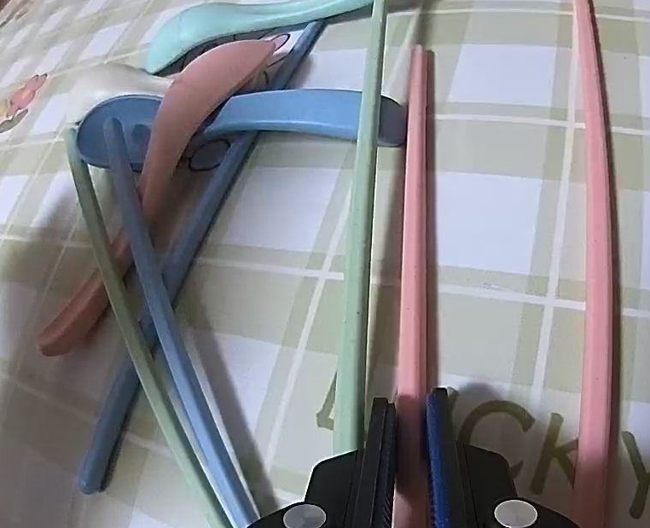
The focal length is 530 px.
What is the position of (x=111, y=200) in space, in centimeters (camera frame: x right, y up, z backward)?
(-9.3, 2.8, -21.4)

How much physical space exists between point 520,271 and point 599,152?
4.6 centimetres

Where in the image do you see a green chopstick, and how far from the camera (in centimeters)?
(362, 201), 15.5 centimeters

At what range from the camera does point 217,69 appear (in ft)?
0.620

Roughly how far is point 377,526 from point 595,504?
5.6cm

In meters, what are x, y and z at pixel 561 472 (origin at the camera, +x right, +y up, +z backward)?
(0.054, -0.049, -0.107)

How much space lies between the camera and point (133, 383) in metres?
0.164

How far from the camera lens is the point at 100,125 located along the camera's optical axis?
0.216 metres

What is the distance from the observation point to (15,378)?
7.65 inches

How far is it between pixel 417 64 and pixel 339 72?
0.033 m

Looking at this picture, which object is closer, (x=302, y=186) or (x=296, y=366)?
(x=296, y=366)

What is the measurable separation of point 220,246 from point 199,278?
0.042ft

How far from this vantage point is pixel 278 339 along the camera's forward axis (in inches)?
6.03

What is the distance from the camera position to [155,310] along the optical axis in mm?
159

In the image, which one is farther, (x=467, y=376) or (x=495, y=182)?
(x=495, y=182)

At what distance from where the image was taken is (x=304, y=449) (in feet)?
0.441

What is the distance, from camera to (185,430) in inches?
5.75
